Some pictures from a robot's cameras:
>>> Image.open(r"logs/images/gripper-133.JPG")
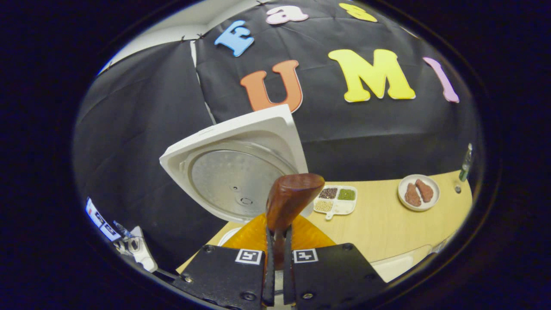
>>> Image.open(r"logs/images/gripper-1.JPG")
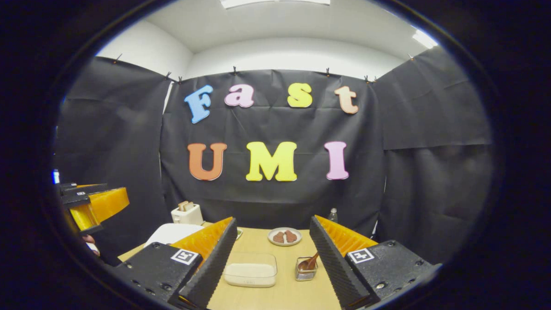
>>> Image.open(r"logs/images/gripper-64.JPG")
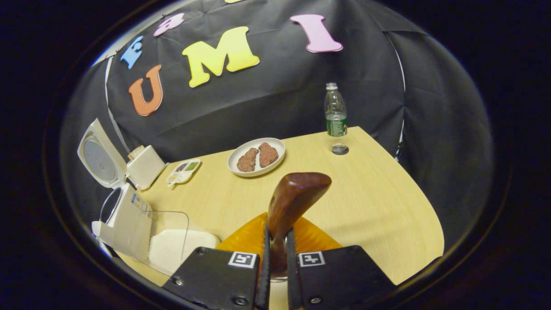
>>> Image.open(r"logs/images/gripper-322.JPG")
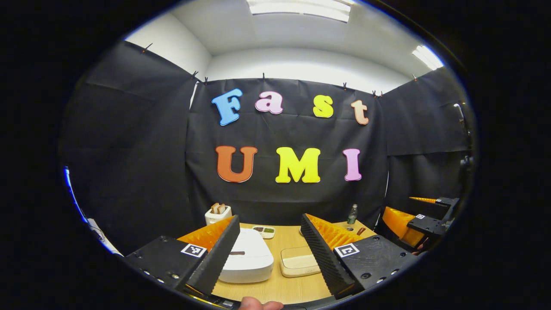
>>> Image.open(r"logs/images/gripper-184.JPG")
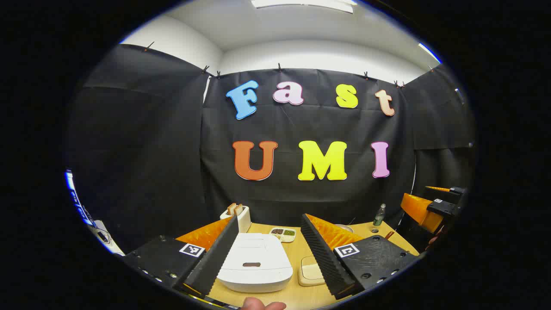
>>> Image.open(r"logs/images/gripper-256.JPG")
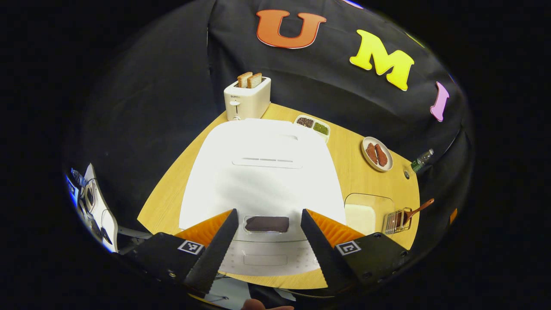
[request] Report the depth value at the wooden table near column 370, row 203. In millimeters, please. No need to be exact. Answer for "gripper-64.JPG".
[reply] I'd estimate 229 millimeters.
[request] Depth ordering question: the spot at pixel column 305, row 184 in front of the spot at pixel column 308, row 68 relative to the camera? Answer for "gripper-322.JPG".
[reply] Yes
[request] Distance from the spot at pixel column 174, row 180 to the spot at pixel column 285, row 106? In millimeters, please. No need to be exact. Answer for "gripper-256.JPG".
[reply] About 619 millimeters, straight-line.
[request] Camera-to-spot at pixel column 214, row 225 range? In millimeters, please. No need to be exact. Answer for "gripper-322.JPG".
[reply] About 110 millimeters from the camera.
